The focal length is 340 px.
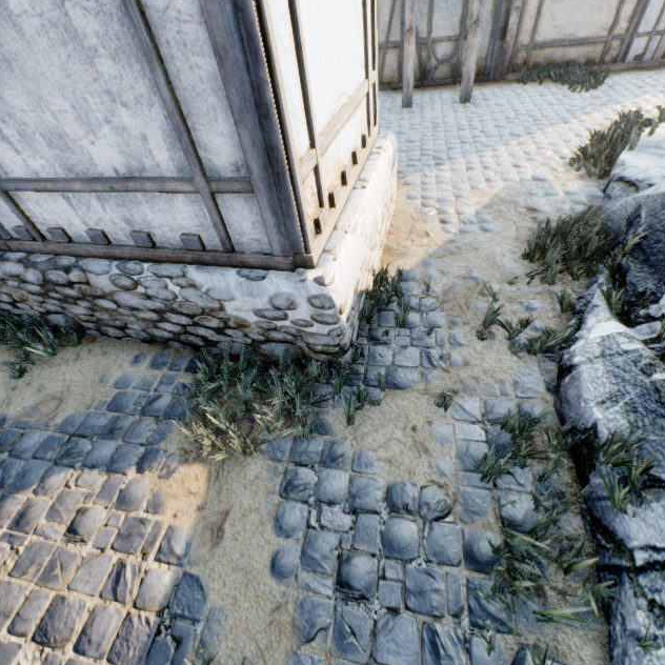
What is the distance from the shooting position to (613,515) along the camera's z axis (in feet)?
6.55

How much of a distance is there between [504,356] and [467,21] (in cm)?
992

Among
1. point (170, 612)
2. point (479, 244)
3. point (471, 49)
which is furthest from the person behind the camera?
point (471, 49)

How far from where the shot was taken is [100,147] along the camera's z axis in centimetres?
230

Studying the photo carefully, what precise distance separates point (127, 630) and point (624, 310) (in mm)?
4409

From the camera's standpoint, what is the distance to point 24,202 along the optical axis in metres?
2.89

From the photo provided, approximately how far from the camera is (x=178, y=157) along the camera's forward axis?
7.21 ft

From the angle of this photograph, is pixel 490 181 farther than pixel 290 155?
Yes

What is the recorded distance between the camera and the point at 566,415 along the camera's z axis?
8.31ft

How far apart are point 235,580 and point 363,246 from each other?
2734 mm

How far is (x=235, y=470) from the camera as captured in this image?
261cm

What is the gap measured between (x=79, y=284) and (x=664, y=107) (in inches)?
372

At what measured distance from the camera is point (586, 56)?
8.59 meters

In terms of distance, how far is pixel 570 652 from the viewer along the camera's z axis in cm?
174

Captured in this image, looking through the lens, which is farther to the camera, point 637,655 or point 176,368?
point 176,368

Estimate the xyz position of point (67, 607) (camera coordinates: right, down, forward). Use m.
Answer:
(-1.67, 1.74, 2.14)

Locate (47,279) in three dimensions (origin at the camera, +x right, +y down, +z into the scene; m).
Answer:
(-2.76, -0.52, 3.28)

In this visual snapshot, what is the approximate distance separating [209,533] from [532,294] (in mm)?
3667

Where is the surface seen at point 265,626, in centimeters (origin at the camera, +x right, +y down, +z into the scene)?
(-39, 171, 196)

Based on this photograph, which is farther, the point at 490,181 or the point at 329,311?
the point at 490,181

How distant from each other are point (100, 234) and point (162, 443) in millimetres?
1845

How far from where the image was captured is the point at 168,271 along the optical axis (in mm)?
2843

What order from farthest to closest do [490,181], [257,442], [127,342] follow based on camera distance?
[490,181], [127,342], [257,442]
